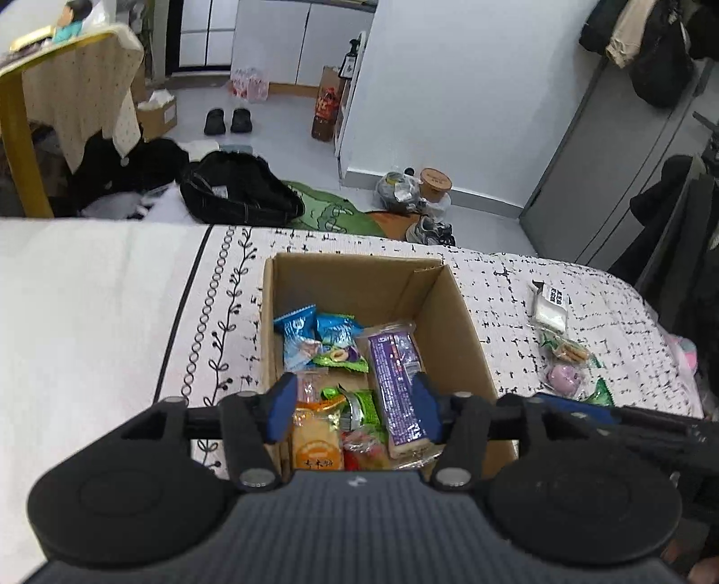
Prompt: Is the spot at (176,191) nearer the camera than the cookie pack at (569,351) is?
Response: No

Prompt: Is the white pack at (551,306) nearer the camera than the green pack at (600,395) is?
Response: No

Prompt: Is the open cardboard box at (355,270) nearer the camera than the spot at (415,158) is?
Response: Yes

